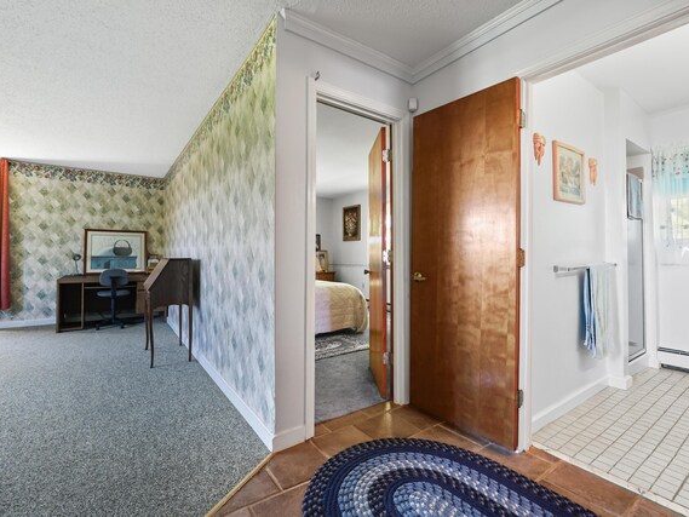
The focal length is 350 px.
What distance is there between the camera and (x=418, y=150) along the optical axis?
245 centimetres

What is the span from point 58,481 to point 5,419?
38.9 inches

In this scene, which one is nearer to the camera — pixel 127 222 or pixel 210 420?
pixel 210 420

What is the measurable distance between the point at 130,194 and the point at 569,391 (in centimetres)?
637

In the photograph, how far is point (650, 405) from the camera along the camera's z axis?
2599mm

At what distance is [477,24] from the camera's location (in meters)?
2.06

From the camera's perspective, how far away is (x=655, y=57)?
2.52 m

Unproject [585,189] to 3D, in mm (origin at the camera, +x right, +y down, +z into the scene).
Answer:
(1809, -519, 2670)

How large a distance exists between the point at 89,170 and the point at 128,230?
1.04 meters

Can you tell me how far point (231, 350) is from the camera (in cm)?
263

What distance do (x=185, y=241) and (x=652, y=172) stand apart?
5.02m

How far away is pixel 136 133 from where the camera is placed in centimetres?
381

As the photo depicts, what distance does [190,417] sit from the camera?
2.34m

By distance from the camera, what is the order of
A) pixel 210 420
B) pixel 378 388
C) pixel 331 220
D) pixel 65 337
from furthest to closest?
pixel 331 220, pixel 65 337, pixel 378 388, pixel 210 420

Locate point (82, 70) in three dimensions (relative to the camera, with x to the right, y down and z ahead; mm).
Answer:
(-1876, -1345, 2526)

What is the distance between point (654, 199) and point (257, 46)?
381 centimetres

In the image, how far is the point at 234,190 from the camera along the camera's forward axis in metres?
2.63

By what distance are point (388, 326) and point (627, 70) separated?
2636mm

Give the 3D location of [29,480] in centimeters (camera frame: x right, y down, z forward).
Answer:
(-152, 107, 170)

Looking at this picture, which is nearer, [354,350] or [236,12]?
[236,12]

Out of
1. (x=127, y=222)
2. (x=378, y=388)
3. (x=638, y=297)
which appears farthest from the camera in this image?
(x=127, y=222)

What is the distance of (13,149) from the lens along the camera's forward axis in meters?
4.34

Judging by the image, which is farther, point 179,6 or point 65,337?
point 65,337
